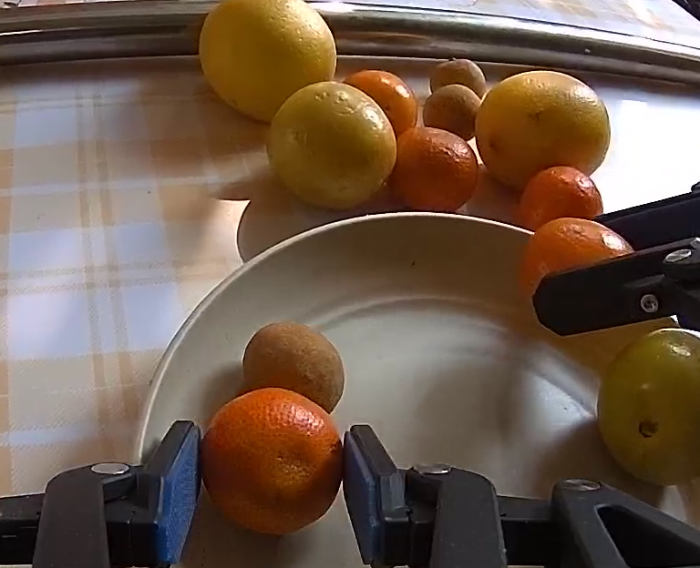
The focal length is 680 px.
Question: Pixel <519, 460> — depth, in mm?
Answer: Approx. 201 millimetres.

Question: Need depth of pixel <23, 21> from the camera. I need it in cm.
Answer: Approx. 26.7 centimetres.

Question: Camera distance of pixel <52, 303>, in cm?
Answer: Approx. 20.3 centimetres.

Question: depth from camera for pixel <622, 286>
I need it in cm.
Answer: Approx. 17.3 centimetres.

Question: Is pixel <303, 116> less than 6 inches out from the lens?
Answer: No.

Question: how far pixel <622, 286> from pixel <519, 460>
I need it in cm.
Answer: Approx. 6.3 centimetres.

